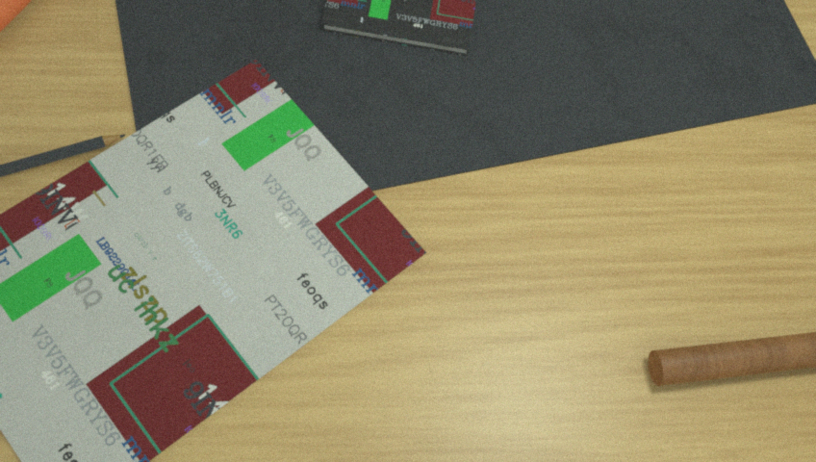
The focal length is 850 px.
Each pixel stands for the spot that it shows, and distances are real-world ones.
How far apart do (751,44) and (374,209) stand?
0.361m

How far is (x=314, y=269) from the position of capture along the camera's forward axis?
23.84 inches

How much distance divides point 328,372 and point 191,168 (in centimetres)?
18.5

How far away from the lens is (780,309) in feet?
2.061

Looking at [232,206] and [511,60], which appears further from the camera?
[511,60]

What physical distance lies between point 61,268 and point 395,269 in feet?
0.766

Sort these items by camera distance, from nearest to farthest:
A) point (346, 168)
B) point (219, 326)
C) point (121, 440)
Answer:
1. point (121, 440)
2. point (219, 326)
3. point (346, 168)

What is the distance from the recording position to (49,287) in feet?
1.912

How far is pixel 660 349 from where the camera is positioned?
58.7cm

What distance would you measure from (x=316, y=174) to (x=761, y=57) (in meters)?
0.393

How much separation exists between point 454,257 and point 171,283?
20.3 centimetres

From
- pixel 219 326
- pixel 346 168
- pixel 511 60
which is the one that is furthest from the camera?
pixel 511 60

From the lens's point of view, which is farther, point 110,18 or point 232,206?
point 110,18

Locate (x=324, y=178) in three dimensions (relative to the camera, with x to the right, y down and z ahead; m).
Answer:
(-0.063, -0.039, 0.635)

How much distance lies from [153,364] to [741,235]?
1.456 feet

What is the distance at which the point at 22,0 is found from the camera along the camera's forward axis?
659mm

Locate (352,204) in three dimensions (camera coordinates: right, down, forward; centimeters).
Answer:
(-4.1, -2.0, 62.9)

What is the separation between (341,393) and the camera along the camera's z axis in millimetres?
574

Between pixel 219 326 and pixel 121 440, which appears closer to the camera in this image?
pixel 121 440

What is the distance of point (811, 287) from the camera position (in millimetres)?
638

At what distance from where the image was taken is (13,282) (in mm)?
582

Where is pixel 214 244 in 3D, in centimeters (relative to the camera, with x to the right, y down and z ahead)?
(-13.9, 1.0, 60.6)

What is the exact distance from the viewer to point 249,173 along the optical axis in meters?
0.631
